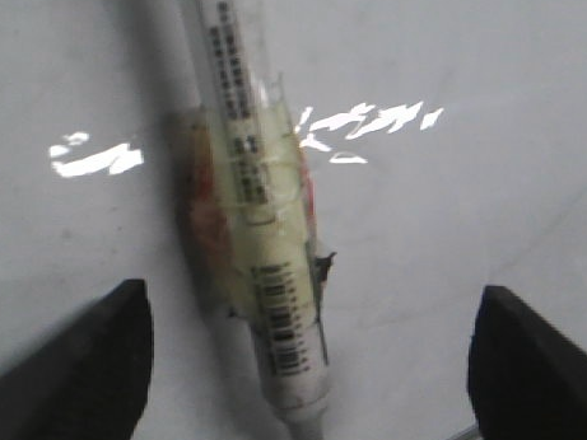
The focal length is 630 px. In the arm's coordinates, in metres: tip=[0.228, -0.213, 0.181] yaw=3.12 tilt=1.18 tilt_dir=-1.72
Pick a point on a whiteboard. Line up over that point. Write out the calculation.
Whiteboard: at (497, 46)
Where the gripper would land: (293, 359)
Gap right in the picture ≈ 0.053 m
Gap up in the picture ≈ 0.098 m
Picture right, in the arm's axes = (cos(yaw), sin(yaw)) = (cos(3.12), sin(3.12)) = (-1.000, 0.022)
Picture up, in the arm's axes = (-sin(yaw), cos(yaw)) = (-0.022, -1.000)
Move = gap right · picture right + gap up · picture up = 0.053 · (-1.000, 0.022) + 0.098 · (-0.022, -1.000) = (-0.055, -0.097) m
Target = tip + move = (0.228, -0.213) + (-0.055, -0.097) = (0.173, -0.310) m
Distance to move = √((-0.055)² + (-0.097)²) = 0.112 m
Lined up before moving (within 0.02 m)? 0.112 ≥ 0.02, so no
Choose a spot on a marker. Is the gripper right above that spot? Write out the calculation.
Marker: at (256, 181)
Where the gripper would land: (293, 359)
Gap right in the picture ≈ -0.017 m
Gap up in the picture ≈ 0.019 m
Picture right, in the arm's axes = (cos(yaw), sin(yaw)) = (cos(3.12), sin(3.12)) = (-1.000, 0.022)
Picture up, in the arm's axes = (-sin(yaw), cos(yaw)) = (-0.022, -1.000)
Move = gap right · picture right + gap up · picture up = -0.017 · (-1.000, 0.022) + 0.019 · (-0.022, -1.000) = (0.017, -0.019) m
Target = tip + move = (0.228, -0.213) + (0.017, -0.019) = (0.245, -0.232) m
Distance to move = √(0.017² + (-0.019)²) = 0.025 m
Lined up (within 0.02 m)? 0.025 ≥ 0.02, so no
